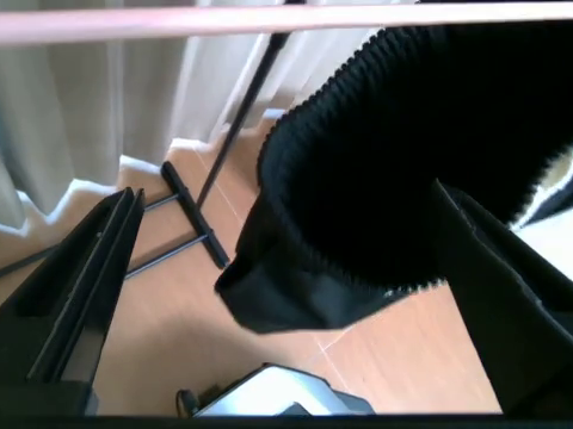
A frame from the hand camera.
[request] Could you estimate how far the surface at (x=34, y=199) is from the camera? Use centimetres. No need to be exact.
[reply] ~98 centimetres
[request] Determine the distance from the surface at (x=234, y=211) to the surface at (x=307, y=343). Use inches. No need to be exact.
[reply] ~20 inches
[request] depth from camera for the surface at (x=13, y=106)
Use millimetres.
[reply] ~663 millimetres
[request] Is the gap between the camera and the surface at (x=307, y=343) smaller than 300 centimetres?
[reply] yes
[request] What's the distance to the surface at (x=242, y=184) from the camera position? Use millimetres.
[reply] ~1388 millimetres
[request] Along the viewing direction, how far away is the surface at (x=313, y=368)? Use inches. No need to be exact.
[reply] ~48 inches
